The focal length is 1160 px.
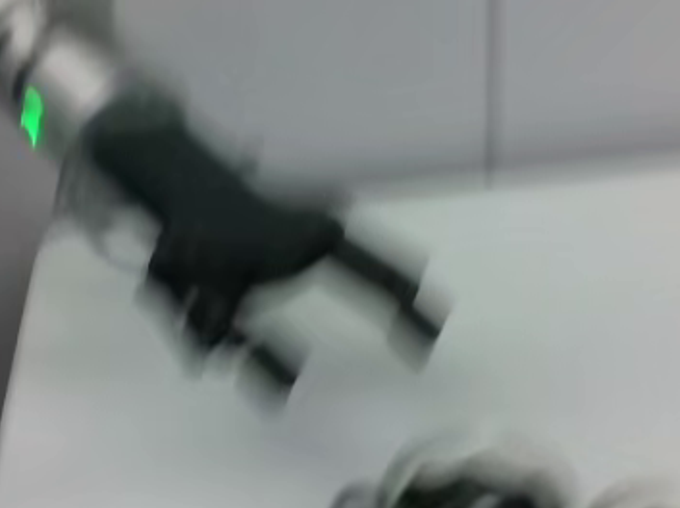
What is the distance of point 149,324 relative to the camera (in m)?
0.618

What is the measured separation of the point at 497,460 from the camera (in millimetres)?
508

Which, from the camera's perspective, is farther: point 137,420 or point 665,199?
point 665,199

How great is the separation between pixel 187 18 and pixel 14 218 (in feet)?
0.521

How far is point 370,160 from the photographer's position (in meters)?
0.710

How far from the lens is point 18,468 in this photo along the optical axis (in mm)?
529

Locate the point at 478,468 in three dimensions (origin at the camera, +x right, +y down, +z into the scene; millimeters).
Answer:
(56, 88, 478)

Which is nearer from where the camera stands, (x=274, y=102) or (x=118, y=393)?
(x=118, y=393)

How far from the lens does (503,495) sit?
0.458 metres

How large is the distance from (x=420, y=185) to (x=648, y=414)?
234 millimetres

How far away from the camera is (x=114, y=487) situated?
514 millimetres

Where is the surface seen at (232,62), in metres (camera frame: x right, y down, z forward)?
(-0.062, -0.109, 0.667)

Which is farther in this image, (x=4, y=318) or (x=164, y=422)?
(x=4, y=318)

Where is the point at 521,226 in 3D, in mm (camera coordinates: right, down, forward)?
(102, -16, 668)

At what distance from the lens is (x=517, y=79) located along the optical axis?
68.9 centimetres

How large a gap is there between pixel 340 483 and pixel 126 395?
0.127 metres

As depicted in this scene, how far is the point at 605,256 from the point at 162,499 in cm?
27.9

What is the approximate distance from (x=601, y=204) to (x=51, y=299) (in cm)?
31.8

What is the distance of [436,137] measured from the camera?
70.5 cm

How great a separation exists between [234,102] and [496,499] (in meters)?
0.315

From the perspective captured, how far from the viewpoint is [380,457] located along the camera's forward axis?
51.8 cm
